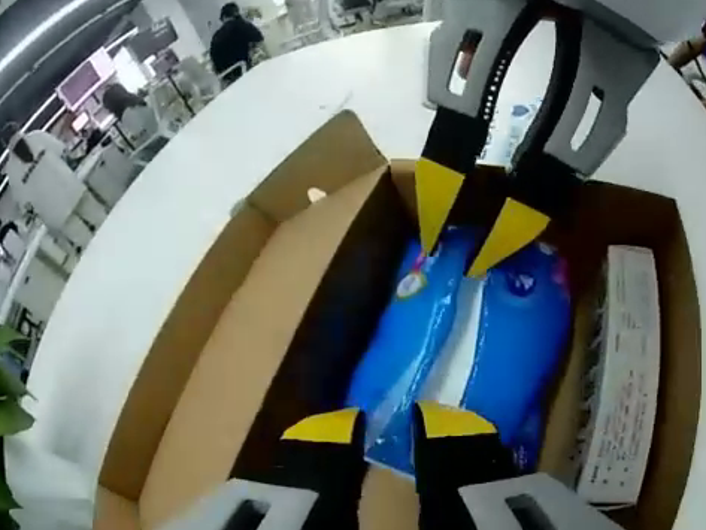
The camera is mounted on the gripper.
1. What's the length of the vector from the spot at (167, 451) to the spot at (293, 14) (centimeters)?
Roughly 476.1 centimeters
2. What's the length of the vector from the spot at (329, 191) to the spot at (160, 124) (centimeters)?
Roughly 246.0 centimeters
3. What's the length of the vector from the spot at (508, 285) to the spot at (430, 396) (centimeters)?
Roughly 6.1 centimeters
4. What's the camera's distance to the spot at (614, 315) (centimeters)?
Roughly 9.8 centimeters
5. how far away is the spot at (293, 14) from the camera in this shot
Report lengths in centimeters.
Roughly 326.3 centimeters
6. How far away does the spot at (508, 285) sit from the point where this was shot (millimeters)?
Roughly 132 millimeters
